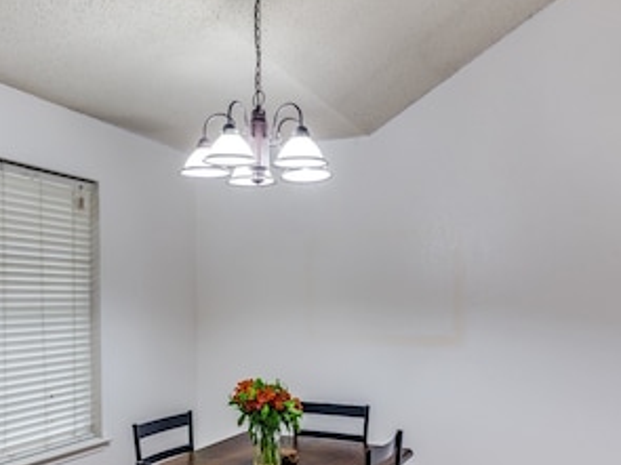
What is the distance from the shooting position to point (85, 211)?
12.1ft

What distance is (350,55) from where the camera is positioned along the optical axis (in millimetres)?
3458

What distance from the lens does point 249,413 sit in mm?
2350

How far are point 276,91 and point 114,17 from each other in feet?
3.48

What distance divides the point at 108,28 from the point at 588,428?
10.8 ft

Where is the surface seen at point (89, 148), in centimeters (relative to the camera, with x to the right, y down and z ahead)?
(-130, -48, 371)

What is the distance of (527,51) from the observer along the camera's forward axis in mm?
4025

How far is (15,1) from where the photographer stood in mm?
2569

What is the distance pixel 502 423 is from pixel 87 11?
124 inches

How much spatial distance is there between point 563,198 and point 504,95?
27.9 inches

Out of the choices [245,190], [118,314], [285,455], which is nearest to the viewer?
[285,455]

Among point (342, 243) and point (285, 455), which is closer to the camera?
point (285, 455)

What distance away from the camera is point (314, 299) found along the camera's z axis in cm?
436

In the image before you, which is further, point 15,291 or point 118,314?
point 118,314

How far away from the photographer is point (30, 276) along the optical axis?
329cm

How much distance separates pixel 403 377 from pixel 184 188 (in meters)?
2.02

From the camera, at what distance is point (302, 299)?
14.4 feet

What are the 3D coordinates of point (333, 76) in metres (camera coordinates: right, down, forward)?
(0.11, -0.80, 3.53)

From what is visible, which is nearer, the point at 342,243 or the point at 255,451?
the point at 255,451

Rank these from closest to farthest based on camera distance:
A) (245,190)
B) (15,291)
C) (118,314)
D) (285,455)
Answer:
(285,455) < (15,291) < (118,314) < (245,190)

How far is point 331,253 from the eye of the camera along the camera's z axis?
14.3ft

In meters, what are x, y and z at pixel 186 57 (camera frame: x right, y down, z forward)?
(-0.62, -0.84, 3.21)

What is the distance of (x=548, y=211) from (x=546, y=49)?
0.94m
